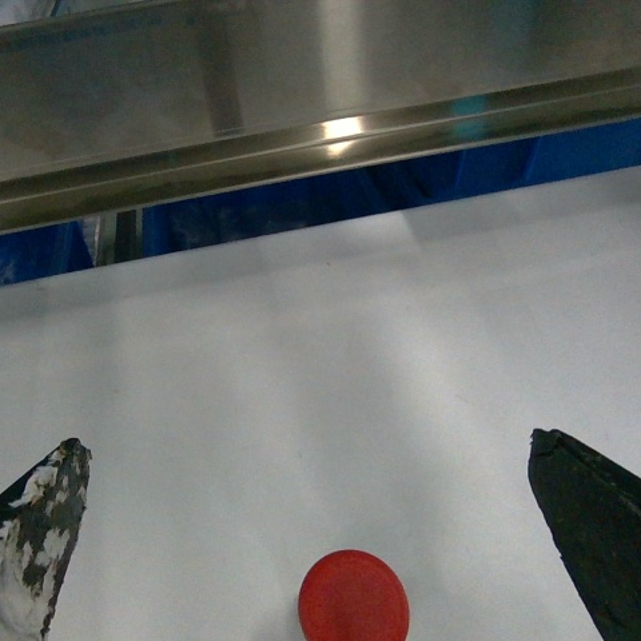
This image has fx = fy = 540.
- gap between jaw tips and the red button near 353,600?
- 110 millimetres
